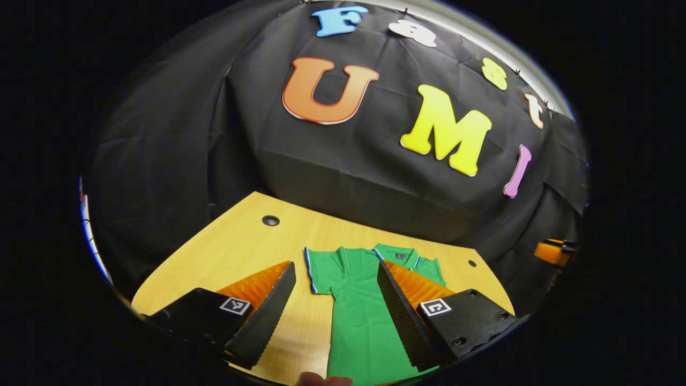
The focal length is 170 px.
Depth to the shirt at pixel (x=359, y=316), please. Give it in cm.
25.0

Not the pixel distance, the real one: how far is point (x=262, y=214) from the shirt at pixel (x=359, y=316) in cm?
42.1

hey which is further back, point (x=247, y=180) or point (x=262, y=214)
point (x=247, y=180)

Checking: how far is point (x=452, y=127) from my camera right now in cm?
46.4

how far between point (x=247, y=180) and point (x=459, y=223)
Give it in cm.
88.0

